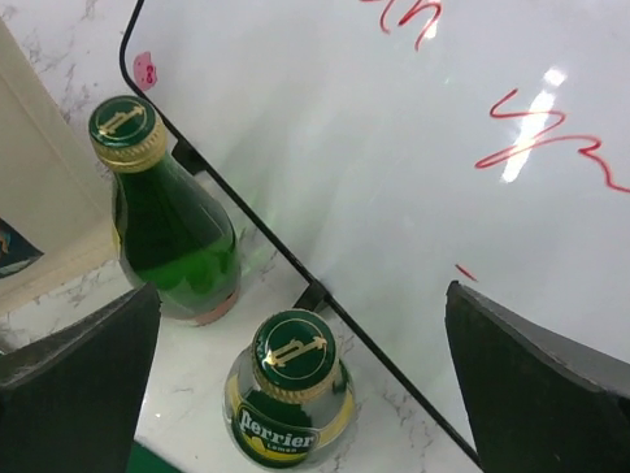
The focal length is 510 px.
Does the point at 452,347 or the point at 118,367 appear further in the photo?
the point at 452,347

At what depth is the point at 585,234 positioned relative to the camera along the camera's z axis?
24.7cm

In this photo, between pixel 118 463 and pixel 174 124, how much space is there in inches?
12.04

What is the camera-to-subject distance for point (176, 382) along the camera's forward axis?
0.33 meters

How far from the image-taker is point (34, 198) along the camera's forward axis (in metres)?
0.28

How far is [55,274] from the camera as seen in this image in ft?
1.14

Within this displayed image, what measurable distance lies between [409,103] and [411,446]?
210mm

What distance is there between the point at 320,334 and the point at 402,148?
0.16 metres

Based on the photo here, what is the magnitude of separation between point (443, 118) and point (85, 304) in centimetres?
26.4

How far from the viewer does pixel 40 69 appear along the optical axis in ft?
1.42

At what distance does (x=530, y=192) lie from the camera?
0.26 m

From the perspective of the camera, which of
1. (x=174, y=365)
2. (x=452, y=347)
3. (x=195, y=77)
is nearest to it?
(x=452, y=347)

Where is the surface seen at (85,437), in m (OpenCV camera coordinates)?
(-0.046, 0.040, 0.100)

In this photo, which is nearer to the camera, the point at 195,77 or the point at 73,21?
the point at 195,77

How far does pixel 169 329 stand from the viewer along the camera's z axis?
343 mm

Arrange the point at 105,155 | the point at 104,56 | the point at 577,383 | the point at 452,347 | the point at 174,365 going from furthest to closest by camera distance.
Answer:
the point at 104,56 → the point at 174,365 → the point at 105,155 → the point at 452,347 → the point at 577,383

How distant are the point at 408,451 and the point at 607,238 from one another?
0.17 meters

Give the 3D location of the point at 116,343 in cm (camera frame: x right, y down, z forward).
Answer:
(-4.6, 2.5, 11.7)

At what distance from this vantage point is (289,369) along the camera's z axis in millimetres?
153

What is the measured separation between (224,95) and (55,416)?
29.5 cm

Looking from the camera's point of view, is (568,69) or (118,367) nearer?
(118,367)

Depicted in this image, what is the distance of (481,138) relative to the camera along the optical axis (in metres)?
0.27

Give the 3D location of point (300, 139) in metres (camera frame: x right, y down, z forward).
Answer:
(-0.009, -0.062, 0.325)
